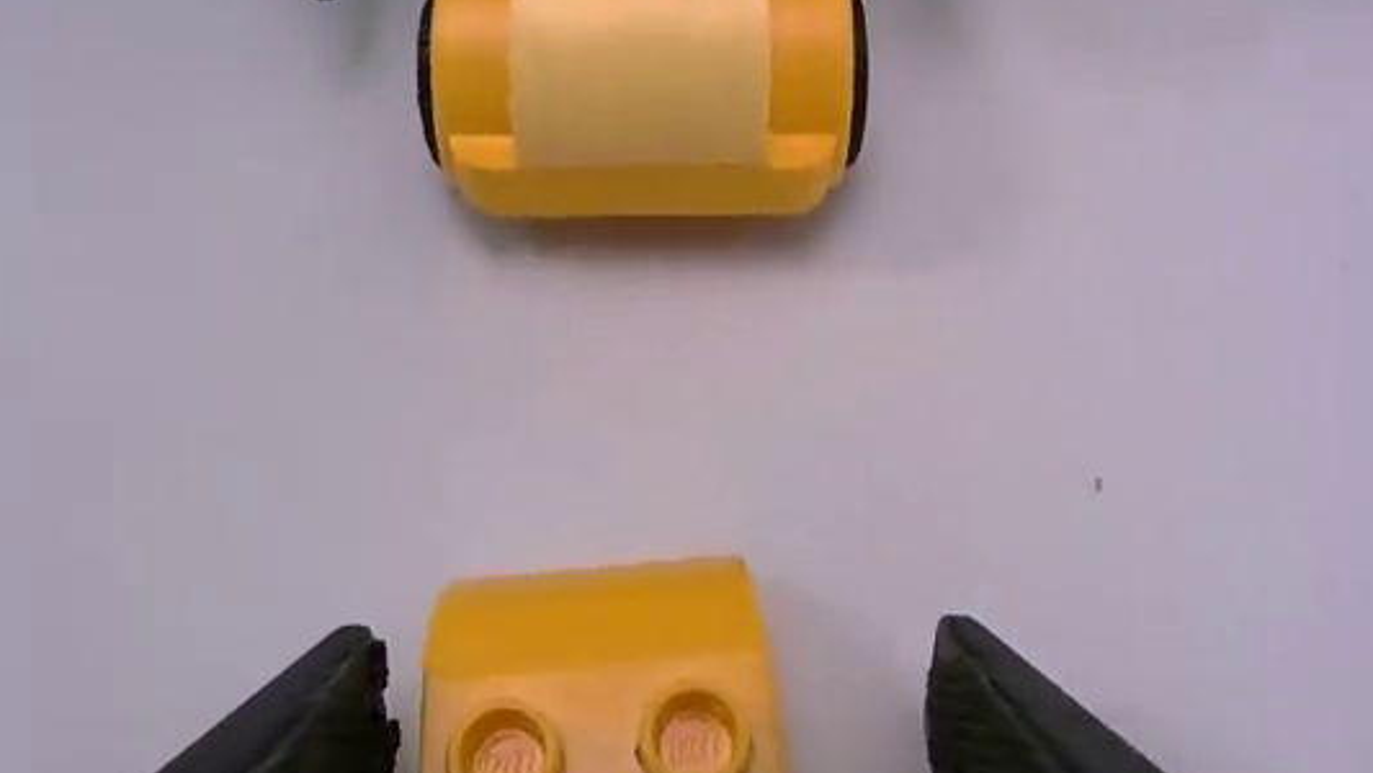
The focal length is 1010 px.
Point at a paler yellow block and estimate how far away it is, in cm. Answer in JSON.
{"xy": [601, 720], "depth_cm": 8.7}
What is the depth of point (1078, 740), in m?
0.068
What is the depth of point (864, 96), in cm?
13.8
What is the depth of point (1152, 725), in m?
0.106
